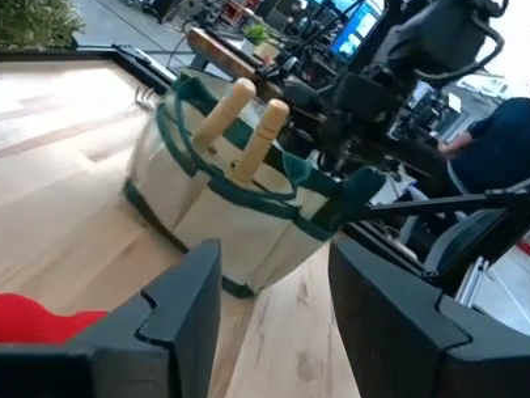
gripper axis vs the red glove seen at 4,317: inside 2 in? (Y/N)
N
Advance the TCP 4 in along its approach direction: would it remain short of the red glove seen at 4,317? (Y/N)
N
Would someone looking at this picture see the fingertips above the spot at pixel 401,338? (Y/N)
Y
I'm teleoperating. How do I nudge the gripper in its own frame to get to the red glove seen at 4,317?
left: 4.8 in, down: 2.8 in, forward: 2.8 in
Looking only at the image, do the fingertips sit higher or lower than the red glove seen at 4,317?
higher
